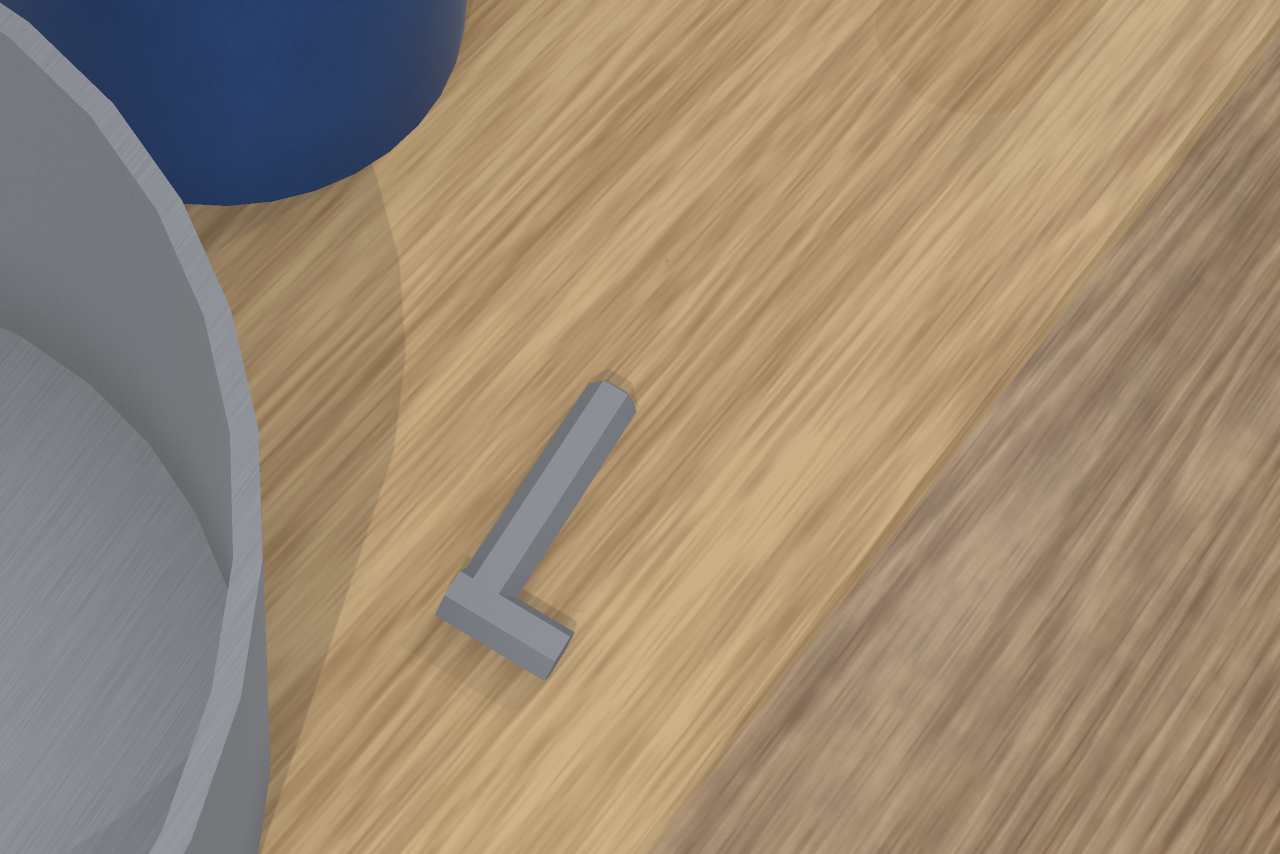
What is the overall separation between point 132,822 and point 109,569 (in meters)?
0.039

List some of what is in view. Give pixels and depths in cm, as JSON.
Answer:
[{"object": "hex key", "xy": [532, 534], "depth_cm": 29.0}]

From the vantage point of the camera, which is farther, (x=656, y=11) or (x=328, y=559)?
(x=656, y=11)

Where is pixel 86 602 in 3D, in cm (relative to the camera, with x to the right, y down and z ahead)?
(-8.4, 2.7, 27.9)

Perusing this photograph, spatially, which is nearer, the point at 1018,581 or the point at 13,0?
the point at 13,0

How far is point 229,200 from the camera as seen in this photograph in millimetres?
313

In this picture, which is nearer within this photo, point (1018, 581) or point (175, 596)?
point (175, 596)

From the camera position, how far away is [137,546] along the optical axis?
28.4 centimetres

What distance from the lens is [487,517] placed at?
29.8 centimetres

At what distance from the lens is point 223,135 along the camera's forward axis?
11.59 inches

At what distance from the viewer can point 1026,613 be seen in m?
1.302

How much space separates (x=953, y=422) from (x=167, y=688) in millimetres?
138

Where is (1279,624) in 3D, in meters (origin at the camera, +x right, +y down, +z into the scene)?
(0.462, 0.143, 1.328)

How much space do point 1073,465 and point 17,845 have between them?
116.6 centimetres

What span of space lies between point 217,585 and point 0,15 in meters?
0.101

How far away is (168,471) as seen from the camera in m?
0.289

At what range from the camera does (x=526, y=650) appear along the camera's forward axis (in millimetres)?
283

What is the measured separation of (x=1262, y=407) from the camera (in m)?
1.400
